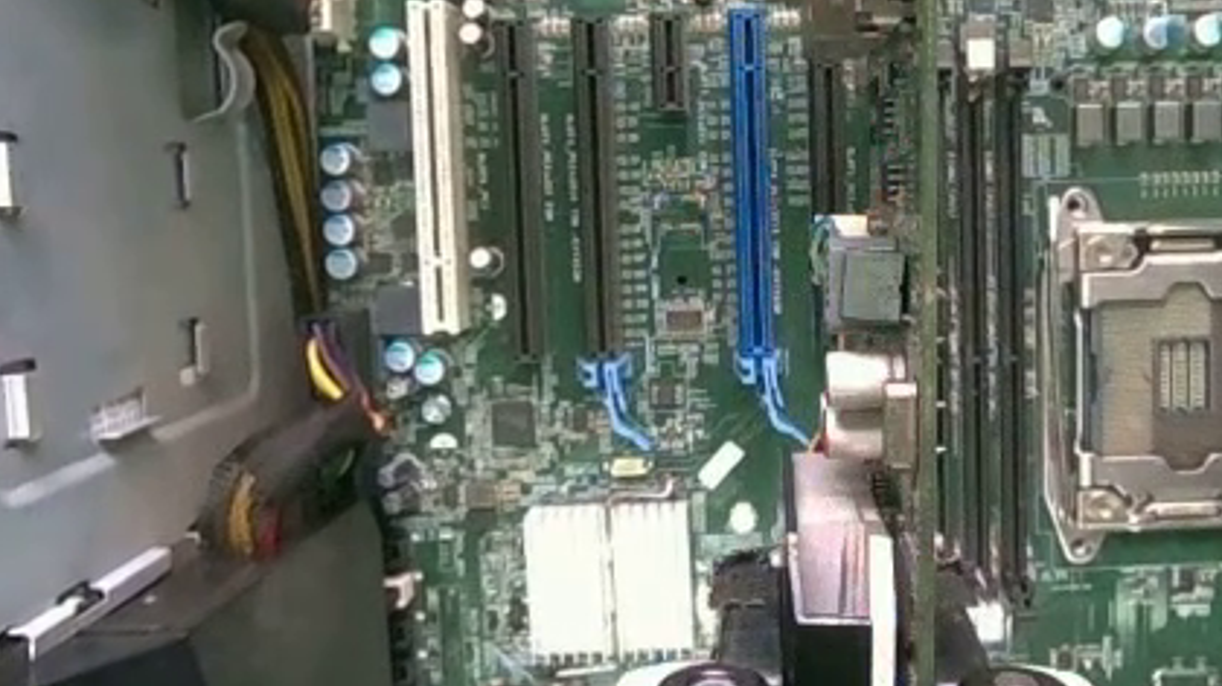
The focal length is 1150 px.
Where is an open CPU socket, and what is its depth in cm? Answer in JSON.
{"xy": [1179, 356], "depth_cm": 31.0}
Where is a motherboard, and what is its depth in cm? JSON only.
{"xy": [661, 254], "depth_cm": 30.7}
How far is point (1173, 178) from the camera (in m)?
0.308
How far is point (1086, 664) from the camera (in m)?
0.317
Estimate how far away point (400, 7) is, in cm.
30.1
